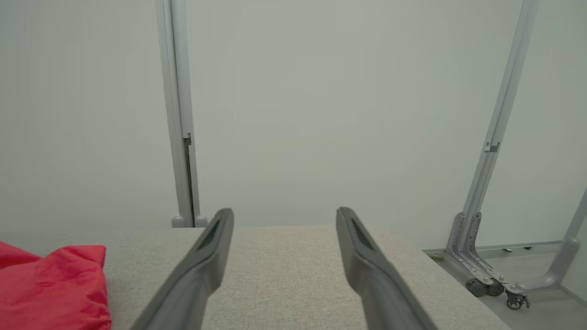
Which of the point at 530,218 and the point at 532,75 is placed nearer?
the point at 532,75

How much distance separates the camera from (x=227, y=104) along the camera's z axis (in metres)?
0.71

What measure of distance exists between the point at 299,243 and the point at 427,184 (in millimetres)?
664

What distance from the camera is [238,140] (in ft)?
2.45

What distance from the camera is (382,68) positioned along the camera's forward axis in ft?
2.51

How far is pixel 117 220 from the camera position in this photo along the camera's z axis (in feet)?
2.44

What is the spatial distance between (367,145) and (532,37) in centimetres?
62.7

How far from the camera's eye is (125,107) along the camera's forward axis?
0.66 metres

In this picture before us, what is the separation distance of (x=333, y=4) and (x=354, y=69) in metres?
0.18

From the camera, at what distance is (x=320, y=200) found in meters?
0.85

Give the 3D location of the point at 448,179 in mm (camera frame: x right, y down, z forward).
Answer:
(548, 53, 925)

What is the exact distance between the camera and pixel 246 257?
1.252 ft

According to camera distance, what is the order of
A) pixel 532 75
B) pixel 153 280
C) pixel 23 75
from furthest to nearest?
pixel 532 75 > pixel 23 75 > pixel 153 280

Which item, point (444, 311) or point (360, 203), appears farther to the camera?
point (360, 203)

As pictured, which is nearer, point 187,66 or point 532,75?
point 187,66

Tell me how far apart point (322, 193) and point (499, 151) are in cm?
65.5

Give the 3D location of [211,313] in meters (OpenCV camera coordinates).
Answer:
(-0.090, 0.163, 0.267)

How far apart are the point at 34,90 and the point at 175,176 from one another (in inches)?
16.51

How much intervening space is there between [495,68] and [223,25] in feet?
2.77

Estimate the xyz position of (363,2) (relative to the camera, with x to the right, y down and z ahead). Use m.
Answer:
(0.190, -0.440, 0.701)

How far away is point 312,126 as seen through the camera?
77.5 centimetres

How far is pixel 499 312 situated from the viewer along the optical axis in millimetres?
777

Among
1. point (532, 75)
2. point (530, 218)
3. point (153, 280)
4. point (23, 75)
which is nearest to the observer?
point (153, 280)
